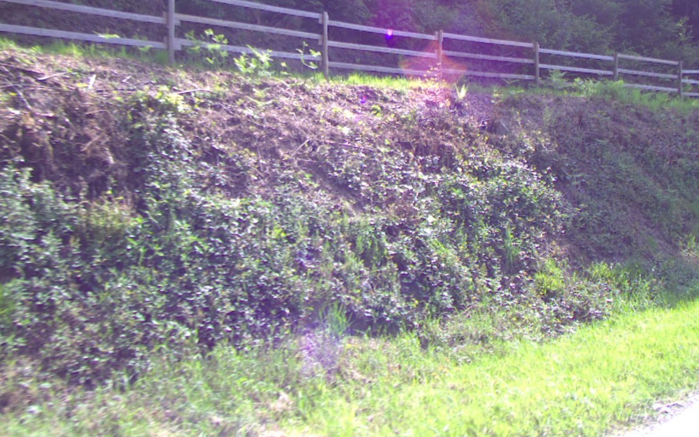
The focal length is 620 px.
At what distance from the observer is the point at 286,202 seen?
6685 millimetres

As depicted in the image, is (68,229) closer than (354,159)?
Yes

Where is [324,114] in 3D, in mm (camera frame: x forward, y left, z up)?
(8289, 336, 1349)

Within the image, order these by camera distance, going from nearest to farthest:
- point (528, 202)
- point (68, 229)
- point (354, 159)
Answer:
point (68, 229)
point (354, 159)
point (528, 202)

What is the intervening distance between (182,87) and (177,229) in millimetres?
2087

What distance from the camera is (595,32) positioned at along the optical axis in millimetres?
19775

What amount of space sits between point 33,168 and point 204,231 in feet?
5.24

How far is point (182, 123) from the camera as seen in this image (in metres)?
6.59

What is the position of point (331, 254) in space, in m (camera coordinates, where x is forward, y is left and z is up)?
(6.51, 0.19, -0.35)

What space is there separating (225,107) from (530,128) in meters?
5.47

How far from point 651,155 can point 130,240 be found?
10097 mm

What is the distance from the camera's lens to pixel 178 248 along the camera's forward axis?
562 centimetres

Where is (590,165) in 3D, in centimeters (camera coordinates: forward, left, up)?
(1104, -424, 91)

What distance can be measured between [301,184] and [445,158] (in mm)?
2773

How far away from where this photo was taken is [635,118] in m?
13.0

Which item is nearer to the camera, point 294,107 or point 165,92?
point 165,92

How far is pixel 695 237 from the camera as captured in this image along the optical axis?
34.9 ft

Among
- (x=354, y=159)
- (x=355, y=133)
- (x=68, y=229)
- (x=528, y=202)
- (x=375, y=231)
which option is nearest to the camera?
(x=68, y=229)

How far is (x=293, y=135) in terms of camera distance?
7486mm

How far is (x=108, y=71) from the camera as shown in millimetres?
6483

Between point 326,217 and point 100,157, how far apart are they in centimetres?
241

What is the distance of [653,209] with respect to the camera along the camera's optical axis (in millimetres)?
10684

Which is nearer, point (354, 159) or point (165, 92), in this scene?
point (165, 92)
